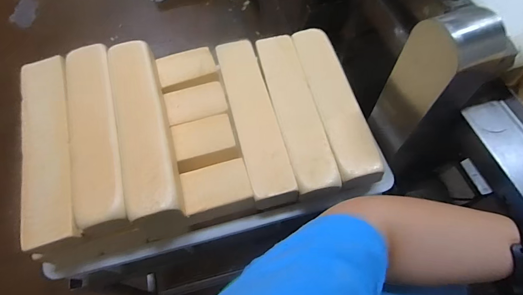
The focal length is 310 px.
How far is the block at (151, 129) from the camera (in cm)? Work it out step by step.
Edge pixels: (131, 40), (158, 239)
Actual size ~ 35.8 cm
Size in the image = sqrt((158 - 131)**2 + (239 - 40)**2) = 201 px
Depth = focal length * actual size / size in the image = 310 * 35.8 / 201 = 55.2 cm
